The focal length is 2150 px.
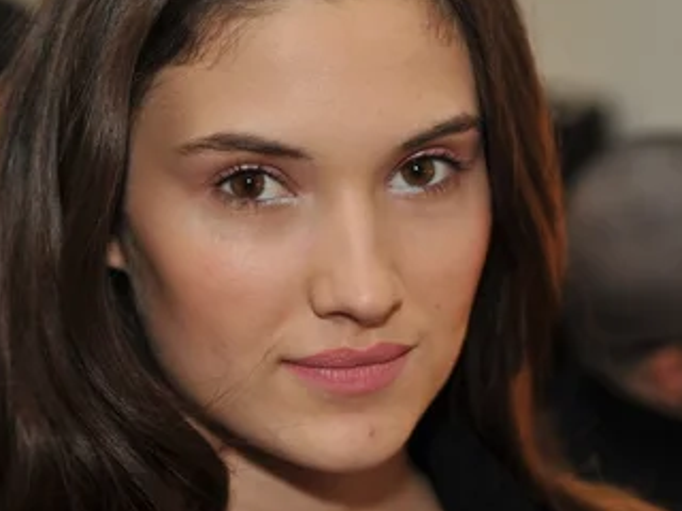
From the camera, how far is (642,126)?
3.87m

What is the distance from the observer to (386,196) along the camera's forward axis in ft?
5.17

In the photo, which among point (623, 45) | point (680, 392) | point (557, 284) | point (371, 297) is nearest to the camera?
point (371, 297)

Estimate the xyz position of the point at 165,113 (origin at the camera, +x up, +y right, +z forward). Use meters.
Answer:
(0.10, -0.13, 1.56)

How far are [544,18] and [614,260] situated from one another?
5.11ft

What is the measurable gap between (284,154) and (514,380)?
42 cm

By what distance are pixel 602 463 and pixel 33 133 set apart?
3.23 ft

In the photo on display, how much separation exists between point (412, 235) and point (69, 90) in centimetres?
28

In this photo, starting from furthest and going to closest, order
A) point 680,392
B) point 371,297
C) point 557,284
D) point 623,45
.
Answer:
point 623,45 > point 680,392 > point 557,284 > point 371,297

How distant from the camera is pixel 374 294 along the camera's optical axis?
153 centimetres

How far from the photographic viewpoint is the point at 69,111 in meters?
1.60

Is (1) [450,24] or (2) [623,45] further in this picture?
(2) [623,45]

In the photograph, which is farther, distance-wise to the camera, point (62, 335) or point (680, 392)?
point (680, 392)

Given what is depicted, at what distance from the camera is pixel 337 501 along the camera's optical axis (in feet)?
5.61

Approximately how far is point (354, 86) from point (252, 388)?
0.24 meters

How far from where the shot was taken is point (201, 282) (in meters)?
1.56

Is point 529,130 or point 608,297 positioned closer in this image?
point 529,130

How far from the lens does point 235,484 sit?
1680mm

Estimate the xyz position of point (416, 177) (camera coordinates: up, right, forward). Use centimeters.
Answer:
(6, 6, 160)

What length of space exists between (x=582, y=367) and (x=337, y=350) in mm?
1076

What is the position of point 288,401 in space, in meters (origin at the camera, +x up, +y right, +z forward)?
(-0.11, -0.04, 1.58)

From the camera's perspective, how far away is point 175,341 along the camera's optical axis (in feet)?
5.27

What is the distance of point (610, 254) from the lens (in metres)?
2.63
